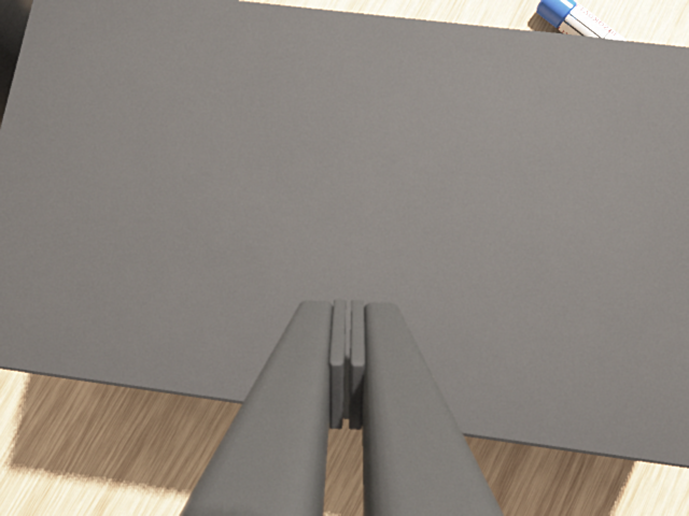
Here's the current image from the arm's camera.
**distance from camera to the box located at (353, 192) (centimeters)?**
Roughly 11.4 centimeters

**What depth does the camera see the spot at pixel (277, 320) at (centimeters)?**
Roughly 11.0 centimeters

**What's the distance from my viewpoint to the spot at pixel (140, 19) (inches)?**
Roughly 4.8 inches

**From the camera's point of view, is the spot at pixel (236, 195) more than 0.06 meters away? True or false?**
True

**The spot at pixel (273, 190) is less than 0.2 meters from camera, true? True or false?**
True

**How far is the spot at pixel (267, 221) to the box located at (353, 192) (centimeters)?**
Roughly 2.2 centimeters

